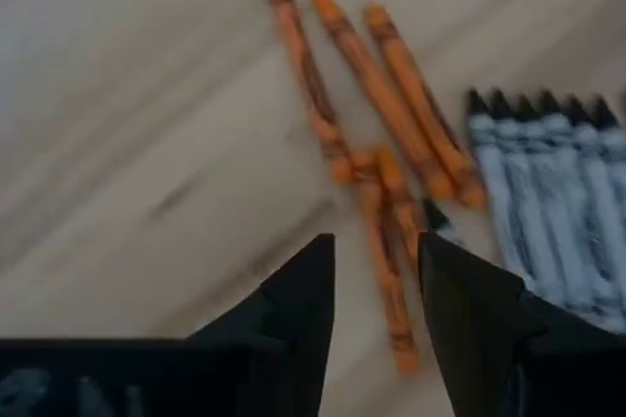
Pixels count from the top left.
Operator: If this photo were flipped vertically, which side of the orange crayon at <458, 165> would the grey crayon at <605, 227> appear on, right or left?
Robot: Right.
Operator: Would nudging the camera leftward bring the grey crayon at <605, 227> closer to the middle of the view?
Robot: No.
